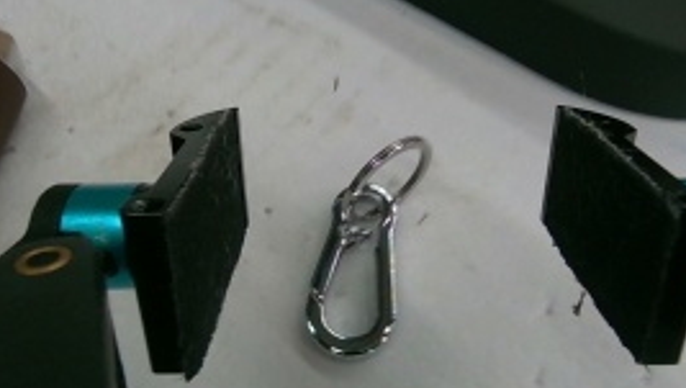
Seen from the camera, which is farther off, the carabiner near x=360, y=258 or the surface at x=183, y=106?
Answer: surface at x=183, y=106
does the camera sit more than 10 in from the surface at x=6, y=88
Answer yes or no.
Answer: no
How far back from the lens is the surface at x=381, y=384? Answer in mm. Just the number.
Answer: 136
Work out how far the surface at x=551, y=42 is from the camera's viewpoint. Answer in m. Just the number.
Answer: 0.18
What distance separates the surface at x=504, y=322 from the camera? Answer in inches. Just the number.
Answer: 6
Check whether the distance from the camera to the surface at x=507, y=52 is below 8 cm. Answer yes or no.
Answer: no
